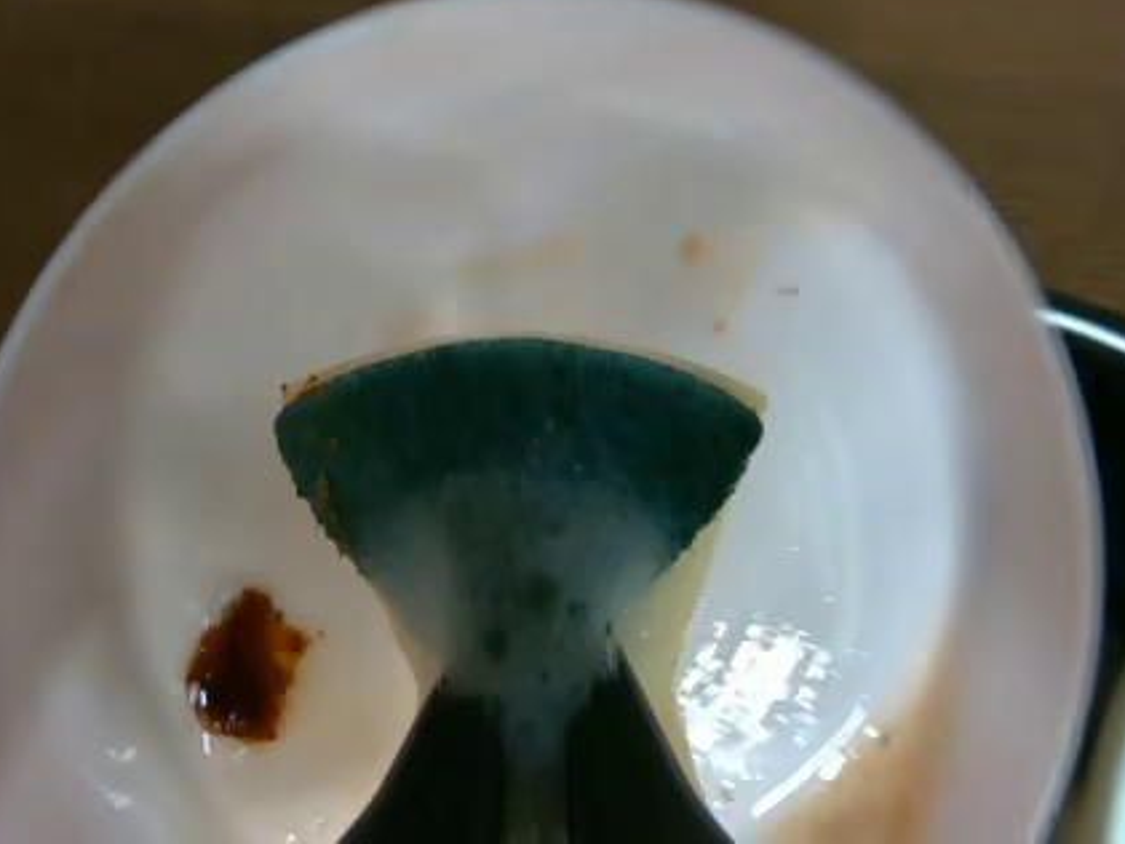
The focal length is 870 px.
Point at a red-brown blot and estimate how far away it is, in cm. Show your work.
Location: (244, 663)
Opposite edges: (221, 735), (269, 596)
Size in the image = √((269 - 221)² + (735 - 596)²) = 147 px
True size ≈ 2.4 cm
Distance = focal length × true size / size in the image = 870 × 2.4 / 147 = 14.2 cm
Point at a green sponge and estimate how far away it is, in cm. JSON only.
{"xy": [517, 458], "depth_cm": 8.2}
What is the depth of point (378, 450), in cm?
8.4
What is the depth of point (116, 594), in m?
0.143
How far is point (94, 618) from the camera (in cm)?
14.1
